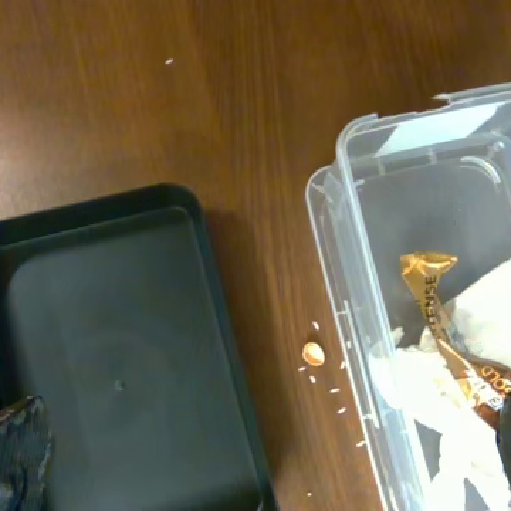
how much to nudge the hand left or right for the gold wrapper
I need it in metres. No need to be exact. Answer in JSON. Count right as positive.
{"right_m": 0.15}
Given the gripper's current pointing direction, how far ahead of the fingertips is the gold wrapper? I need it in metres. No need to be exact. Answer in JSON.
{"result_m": 0.19}
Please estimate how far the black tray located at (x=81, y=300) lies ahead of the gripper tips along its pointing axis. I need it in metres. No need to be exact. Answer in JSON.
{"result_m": 0.23}
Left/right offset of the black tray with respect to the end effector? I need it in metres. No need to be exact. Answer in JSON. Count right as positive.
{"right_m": -0.15}
